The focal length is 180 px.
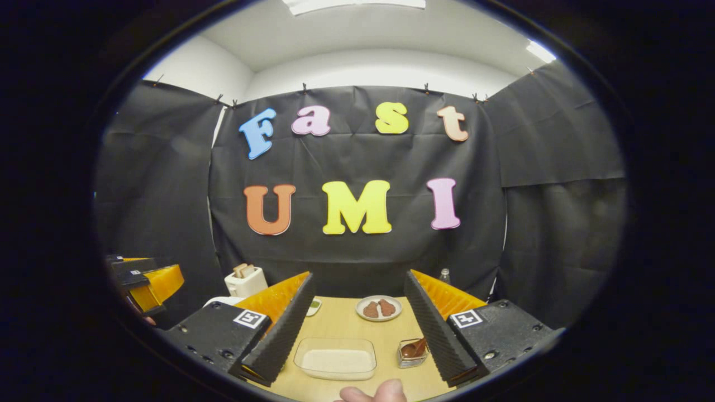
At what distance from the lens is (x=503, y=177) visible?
0.892 meters

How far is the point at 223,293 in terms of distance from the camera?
0.739 metres

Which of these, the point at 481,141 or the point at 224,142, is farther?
the point at 481,141

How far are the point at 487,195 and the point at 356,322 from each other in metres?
1.063

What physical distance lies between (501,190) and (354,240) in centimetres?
100.5

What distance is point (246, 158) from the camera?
2.941ft

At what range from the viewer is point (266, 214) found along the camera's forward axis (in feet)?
3.025

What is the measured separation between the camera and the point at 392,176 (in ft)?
3.132

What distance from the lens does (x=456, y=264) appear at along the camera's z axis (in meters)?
0.882

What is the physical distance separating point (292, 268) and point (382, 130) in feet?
3.416

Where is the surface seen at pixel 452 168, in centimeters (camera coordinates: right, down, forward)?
(54.7, -23.8, 92.9)

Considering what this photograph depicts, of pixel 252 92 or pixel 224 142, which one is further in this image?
pixel 252 92

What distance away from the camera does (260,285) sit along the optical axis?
0.702 metres

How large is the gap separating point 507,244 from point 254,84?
2.292 metres

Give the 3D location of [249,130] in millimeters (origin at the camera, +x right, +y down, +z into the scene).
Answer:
(-684, -525, 880)

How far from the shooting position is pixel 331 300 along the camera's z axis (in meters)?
0.767

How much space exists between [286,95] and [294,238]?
1.067 m

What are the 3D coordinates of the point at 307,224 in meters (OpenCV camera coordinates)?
(-0.277, 0.118, 0.928)

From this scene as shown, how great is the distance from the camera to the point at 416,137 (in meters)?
0.966

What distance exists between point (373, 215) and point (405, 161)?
1.263 ft
